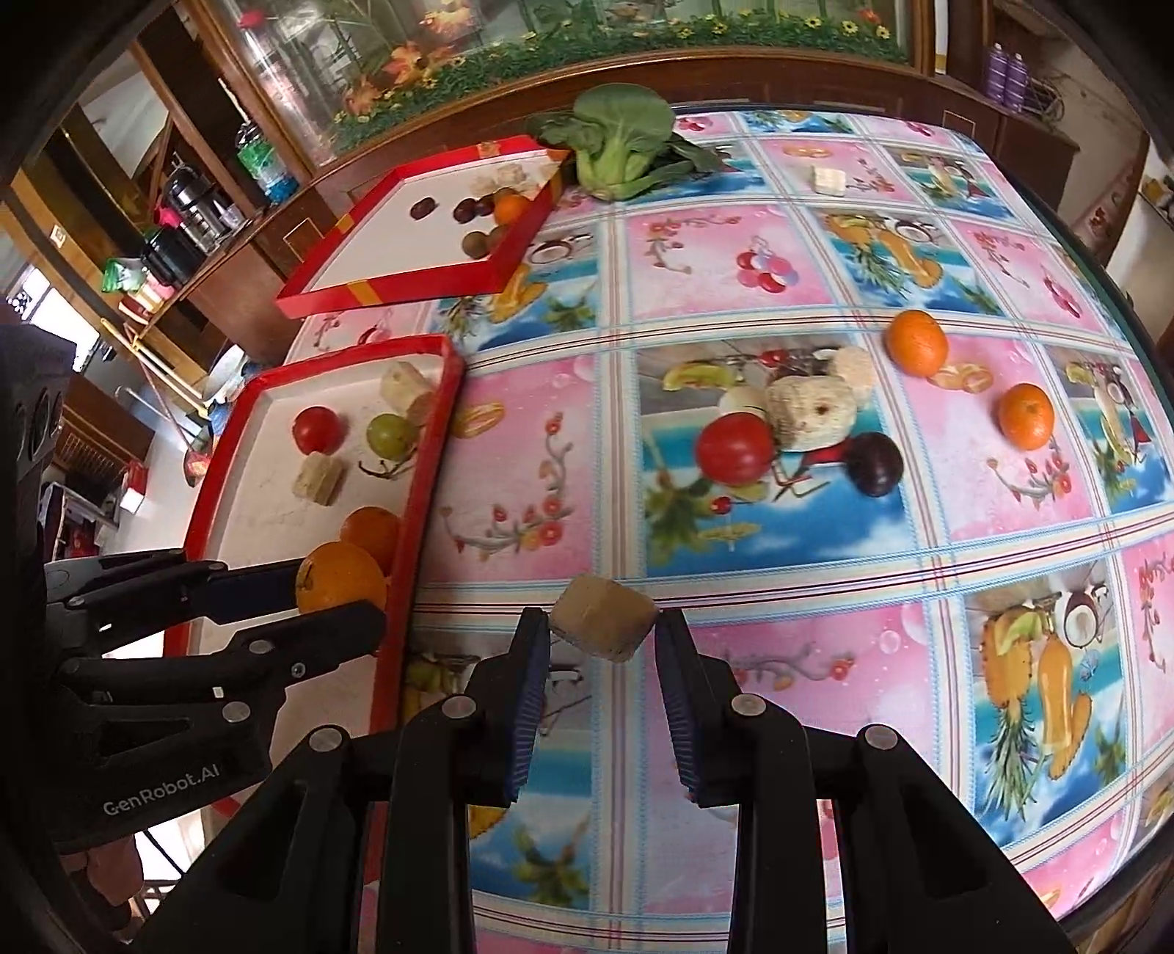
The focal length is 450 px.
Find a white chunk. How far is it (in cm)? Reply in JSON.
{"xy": [829, 180], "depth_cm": 26.0}
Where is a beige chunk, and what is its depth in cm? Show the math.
Location: (602, 618)
Opposite edges: (564, 591), (643, 641)
Apparent size = √((643 − 564)² + (641 − 591)²) = 93 px
Real size ≈ 2.5 cm
Depth = focal length × real size / apparent size = 450 × 2.5 / 93 = 12.1 cm
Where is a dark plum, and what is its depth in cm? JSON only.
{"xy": [872, 461], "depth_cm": 16.5}
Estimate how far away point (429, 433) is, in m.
0.21
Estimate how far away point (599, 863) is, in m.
0.14
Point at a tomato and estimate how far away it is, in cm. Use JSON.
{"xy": [736, 448], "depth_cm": 17.9}
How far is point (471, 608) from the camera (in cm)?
20.2
